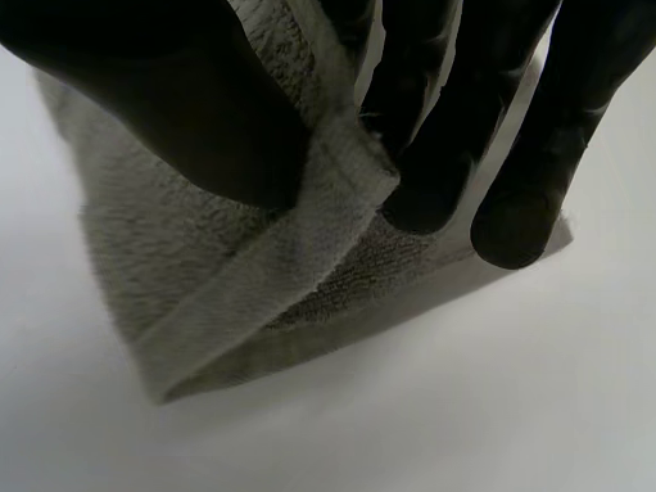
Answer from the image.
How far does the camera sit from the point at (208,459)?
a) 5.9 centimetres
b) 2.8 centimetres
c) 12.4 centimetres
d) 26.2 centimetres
d
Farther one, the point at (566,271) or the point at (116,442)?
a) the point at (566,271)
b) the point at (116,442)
a
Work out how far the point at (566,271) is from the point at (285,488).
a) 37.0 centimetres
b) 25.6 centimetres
b
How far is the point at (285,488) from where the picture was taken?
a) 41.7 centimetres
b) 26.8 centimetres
b
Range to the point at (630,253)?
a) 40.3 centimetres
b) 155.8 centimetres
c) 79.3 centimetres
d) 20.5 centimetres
a
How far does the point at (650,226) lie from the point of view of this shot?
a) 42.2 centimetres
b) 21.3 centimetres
a
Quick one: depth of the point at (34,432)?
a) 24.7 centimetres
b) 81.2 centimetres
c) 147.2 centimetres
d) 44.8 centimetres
a
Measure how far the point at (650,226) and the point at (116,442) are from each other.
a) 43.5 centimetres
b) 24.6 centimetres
a
